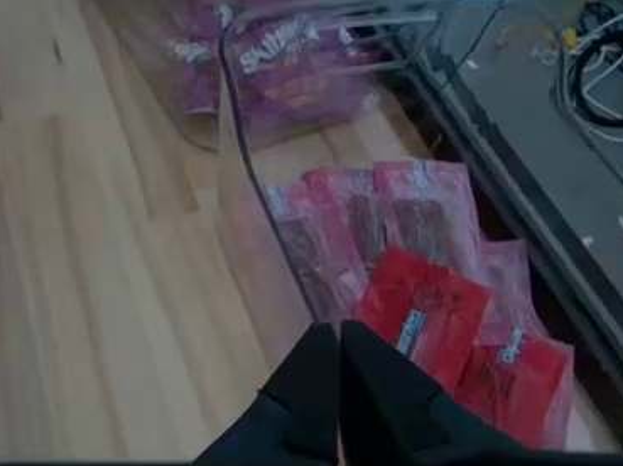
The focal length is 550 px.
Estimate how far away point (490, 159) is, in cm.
33.0
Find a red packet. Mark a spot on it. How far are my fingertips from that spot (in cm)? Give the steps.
Where the fingertips would meet: at (322, 346), depth ≈ 10.9 cm
Red packet: at (519, 373), depth ≈ 24.6 cm
Forward = object depth - fingertip depth = 24.6 - 10.9 = 13.7 cm
Right of the fingertips ≈ 10.1 cm
Down from the fingertips ≈ 3.6 cm
Straight-line distance = sqrt(forward^2 + right^2 + down^2) = sqrt(13.7^2 + 10.1^2 + 3.6^2) = 17.4 cm
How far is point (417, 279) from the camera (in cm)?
26.0
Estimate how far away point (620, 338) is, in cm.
28.0
